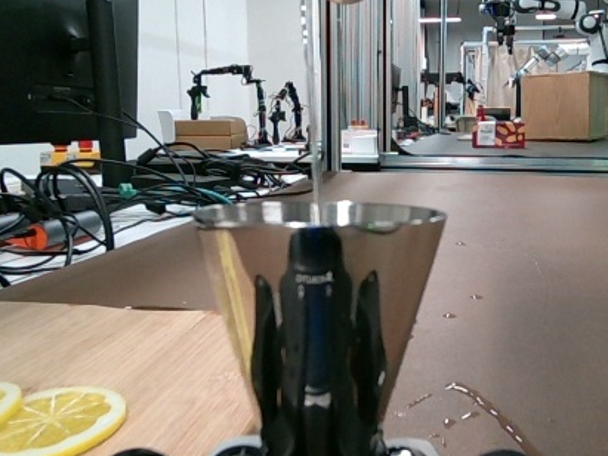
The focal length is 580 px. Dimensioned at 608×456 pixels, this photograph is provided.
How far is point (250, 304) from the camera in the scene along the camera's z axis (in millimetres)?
105

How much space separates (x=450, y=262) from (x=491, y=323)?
16.2 cm

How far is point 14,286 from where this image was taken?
1.676 ft

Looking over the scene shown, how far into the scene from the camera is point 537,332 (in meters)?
0.372

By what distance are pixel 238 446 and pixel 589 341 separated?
0.297m

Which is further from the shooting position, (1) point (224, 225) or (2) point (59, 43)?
(2) point (59, 43)

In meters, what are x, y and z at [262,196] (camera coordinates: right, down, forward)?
(-0.072, -0.058, 1.043)

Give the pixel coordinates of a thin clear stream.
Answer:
[314,119]

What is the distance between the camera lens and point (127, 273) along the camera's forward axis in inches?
21.38

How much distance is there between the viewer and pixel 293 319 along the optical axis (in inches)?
3.99

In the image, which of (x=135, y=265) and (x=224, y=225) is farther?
(x=135, y=265)

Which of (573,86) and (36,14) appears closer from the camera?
(36,14)

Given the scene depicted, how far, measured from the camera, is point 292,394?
105 millimetres

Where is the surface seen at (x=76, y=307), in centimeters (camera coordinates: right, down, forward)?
(-15.3, 5.3, 41.0)

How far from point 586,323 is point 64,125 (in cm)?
86.6

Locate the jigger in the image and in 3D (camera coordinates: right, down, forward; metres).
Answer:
(237, 267), at (-0.012, 0.007, 0.104)

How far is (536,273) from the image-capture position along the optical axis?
1.656 ft

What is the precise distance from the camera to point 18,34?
860mm
